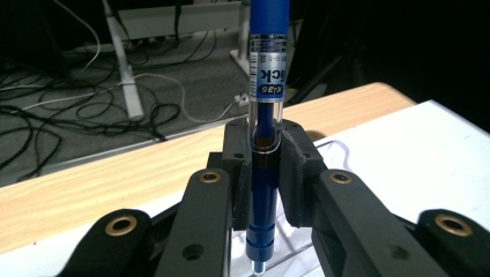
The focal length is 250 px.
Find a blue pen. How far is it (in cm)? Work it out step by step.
Pixel: (264, 125)
Edges: (250, 136), (280, 137)
Size in the image = sqrt((280 - 250)^2 + (137 - 136)^2) = 30 px
True size: about 1.2 cm
Depth = focal length * true size / size in the image = 250 * 1.2 / 30 = 10.0 cm
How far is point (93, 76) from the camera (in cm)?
149.2
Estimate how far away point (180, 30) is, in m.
1.388
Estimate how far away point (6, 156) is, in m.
1.065
